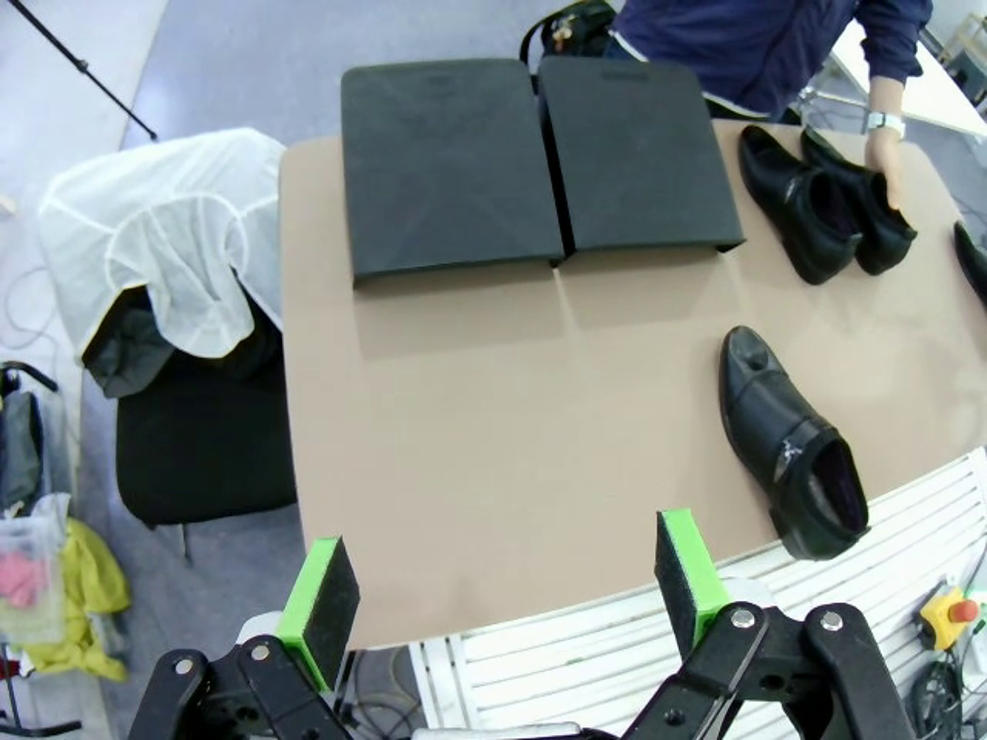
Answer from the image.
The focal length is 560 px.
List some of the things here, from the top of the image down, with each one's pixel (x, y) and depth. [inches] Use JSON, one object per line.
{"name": "wristwatch", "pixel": [892, 122], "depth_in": 24.6}
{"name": "black box", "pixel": [637, 162], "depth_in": 23.1}
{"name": "black box", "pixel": [446, 165], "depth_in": 21.6}
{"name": "white cloth", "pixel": [184, 221], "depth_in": 33.7}
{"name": "black leather shoe", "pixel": [815, 224], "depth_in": 23.9}
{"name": "black leather shoe", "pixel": [887, 236], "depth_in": 24.5}
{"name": "black leather shoe", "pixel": [972, 258], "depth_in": 28.2}
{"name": "black chair", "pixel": [204, 440], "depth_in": 39.4}
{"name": "black leather shoe", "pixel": [807, 472], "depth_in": 19.1}
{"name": "yellow cloth", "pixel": [94, 581], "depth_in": 42.1}

